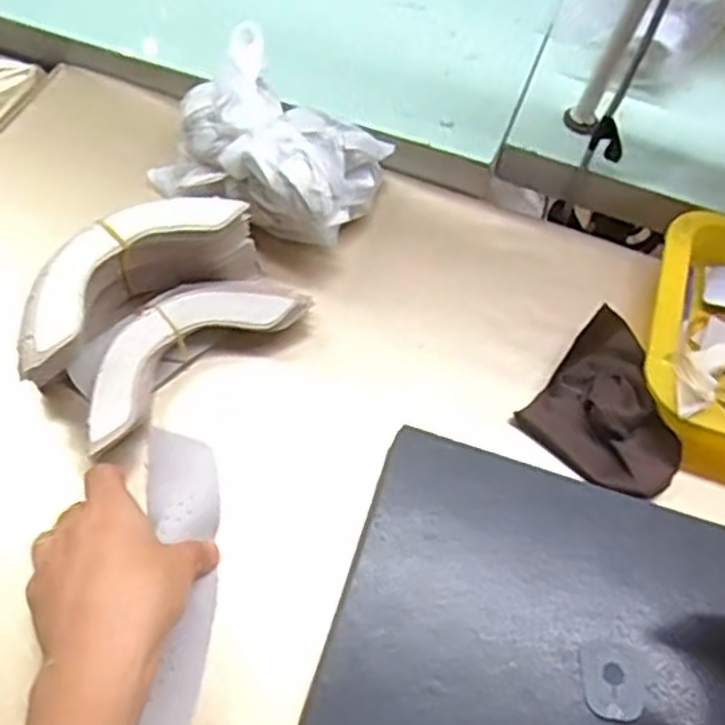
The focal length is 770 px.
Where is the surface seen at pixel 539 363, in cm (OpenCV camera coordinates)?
(12.1, 0.0, 52.9)

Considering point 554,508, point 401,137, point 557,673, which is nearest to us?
point 557,673

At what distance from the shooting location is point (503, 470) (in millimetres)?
463

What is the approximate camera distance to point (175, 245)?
0.493 m

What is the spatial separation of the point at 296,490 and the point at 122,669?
178 mm

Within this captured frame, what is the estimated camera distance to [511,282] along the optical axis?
22.71 inches

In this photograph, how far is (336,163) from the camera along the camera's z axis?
530 millimetres

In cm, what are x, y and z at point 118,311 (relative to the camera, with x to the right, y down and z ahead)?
(-16.4, -3.5, 52.0)

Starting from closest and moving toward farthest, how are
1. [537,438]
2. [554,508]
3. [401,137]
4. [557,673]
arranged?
[557,673]
[554,508]
[537,438]
[401,137]

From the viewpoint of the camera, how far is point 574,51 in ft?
2.205

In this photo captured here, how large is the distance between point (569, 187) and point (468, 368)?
19.2 cm

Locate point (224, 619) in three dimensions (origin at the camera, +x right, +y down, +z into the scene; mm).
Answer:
(-75, 140, 421)

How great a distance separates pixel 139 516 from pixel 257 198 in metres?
0.247

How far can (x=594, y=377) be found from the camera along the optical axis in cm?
52.1

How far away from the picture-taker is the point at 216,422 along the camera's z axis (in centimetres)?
48.7

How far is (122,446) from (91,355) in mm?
68

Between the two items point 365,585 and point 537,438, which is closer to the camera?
point 365,585

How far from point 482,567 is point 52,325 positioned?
273 mm

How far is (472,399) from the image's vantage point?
51.6cm

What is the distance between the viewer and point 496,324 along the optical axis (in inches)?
21.86

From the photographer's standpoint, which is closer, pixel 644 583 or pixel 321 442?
pixel 644 583

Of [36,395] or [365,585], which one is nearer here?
[365,585]

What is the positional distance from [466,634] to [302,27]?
0.531 m
